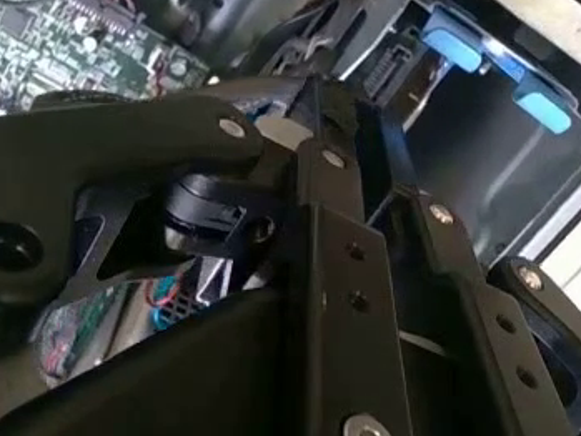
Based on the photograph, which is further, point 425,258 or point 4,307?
point 425,258

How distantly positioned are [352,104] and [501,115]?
0.113m

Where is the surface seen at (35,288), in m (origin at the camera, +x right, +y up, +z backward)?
(-0.025, -0.007, -0.068)

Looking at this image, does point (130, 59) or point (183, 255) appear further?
point (130, 59)

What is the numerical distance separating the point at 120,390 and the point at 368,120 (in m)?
0.096

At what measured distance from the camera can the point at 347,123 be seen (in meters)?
0.134

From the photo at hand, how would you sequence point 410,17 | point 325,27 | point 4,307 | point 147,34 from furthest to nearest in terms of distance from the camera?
1. point 147,34
2. point 325,27
3. point 410,17
4. point 4,307

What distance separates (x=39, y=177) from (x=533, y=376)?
6.6 centimetres

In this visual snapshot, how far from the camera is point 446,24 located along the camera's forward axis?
16.5 cm

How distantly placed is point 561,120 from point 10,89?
0.249m

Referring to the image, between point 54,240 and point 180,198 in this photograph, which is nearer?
point 54,240

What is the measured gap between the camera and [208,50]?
1.024 feet

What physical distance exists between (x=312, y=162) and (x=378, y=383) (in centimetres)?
4.9

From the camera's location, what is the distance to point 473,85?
264 millimetres

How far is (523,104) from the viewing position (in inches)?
6.74

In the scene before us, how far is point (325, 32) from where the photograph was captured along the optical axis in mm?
208

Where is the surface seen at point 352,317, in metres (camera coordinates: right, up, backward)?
(0.008, -0.012, -0.081)

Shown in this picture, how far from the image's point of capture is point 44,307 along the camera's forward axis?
7.0 centimetres

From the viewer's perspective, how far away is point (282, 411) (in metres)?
0.072

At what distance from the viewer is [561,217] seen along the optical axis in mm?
180

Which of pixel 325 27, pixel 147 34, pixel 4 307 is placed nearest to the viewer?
pixel 4 307

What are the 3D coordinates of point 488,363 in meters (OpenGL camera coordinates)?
(0.025, -0.018, -0.084)

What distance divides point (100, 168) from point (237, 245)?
3.0 centimetres
